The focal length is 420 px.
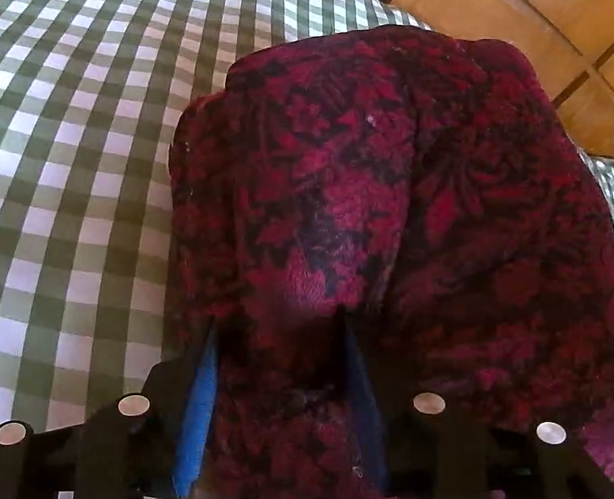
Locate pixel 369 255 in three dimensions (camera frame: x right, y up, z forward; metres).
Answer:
(0.019, -0.002, 0.128)

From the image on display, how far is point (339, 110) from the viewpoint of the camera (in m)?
0.131

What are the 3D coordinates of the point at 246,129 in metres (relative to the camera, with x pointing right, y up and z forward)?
(-0.020, 0.039, 0.131)

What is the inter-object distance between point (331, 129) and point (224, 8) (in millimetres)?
261

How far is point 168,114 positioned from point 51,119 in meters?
0.070

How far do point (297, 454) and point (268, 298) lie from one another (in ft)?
0.155

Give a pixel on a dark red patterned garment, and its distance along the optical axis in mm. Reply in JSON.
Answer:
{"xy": [416, 194], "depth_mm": 143}

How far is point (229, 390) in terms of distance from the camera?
0.121m

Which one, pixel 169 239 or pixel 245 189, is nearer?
pixel 245 189

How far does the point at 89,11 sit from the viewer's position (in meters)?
0.242

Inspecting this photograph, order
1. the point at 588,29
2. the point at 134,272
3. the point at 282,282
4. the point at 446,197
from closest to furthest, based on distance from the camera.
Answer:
the point at 282,282 → the point at 446,197 → the point at 134,272 → the point at 588,29

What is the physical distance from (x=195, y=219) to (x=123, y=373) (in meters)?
0.069

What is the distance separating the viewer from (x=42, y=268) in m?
0.154

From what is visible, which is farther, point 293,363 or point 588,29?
point 588,29

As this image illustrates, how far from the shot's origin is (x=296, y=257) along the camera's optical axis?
0.119 meters

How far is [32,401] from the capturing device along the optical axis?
12.7 centimetres

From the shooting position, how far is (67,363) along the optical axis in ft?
0.462

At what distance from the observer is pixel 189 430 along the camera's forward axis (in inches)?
3.15
